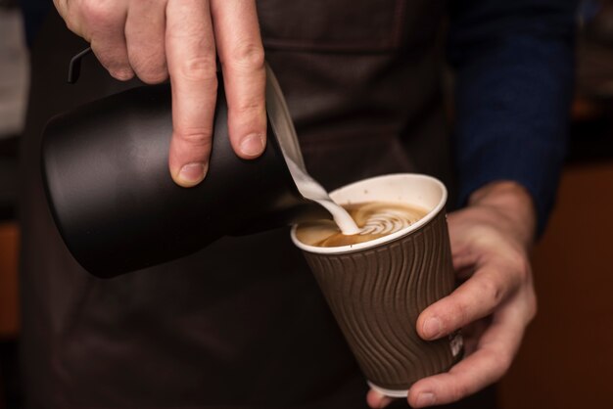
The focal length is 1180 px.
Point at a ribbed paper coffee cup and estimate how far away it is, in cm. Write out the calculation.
Location: (392, 284)
Endpoints: (390, 176), (392, 395)
Span in pixels = sqrt((392 - 390)^2 + (395 - 176)^2) = 219 px
Physical span ≈ 11.2 cm
Distance from the camera = focal length * physical span / span in pixels = 1180 * 11.2 / 219 = 60.3 cm
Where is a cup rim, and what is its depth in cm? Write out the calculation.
Location: (386, 238)
Endpoints: (302, 249), (445, 189)
Span in pixels = sqrt((445 - 302)^2 + (249 - 189)^2) = 155 px
Physical span ≈ 7.6 cm
Distance from the camera = focal length * physical span / span in pixels = 1180 * 7.6 / 155 = 57.9 cm
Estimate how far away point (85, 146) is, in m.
0.557
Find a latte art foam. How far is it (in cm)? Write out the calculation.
Location: (364, 220)
Endpoints: (297, 238), (425, 210)
Span in pixels = sqrt((425 - 297)^2 + (238 - 210)^2) = 131 px
Physical span ≈ 7.0 cm
Distance from the camera = focal length * physical span / span in pixels = 1180 * 7.0 / 131 = 63.1 cm
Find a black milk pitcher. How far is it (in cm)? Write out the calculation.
Location: (143, 191)
Endpoints: (45, 185), (304, 167)
Span in pixels = sqrt((304 - 45)^2 + (185 - 167)^2) = 260 px
Physical span ≈ 12.3 cm
Distance from the camera = focal length * physical span / span in pixels = 1180 * 12.3 / 260 = 55.8 cm
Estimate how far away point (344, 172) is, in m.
0.729
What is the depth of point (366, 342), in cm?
62.0
